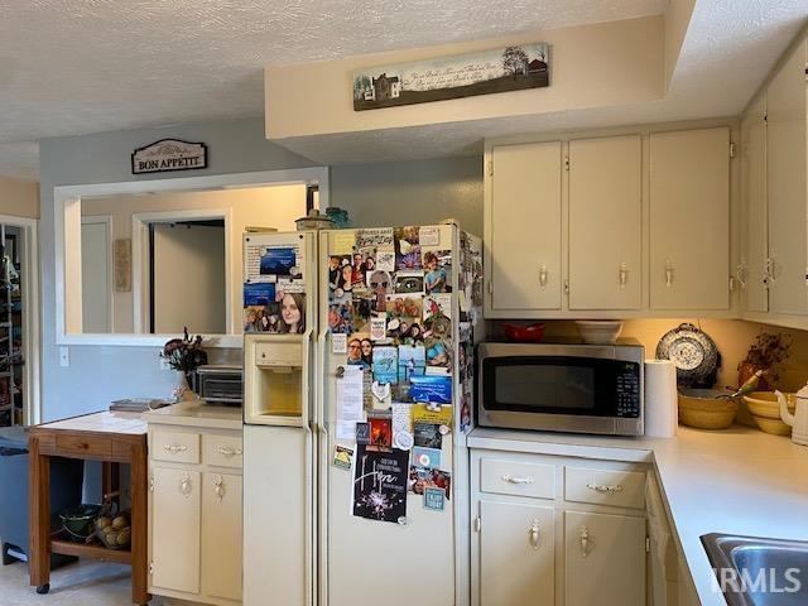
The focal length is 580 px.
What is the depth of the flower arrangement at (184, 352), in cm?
318.4
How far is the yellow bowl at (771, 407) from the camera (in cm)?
228.5
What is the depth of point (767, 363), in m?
2.424
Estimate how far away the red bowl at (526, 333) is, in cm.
248.6
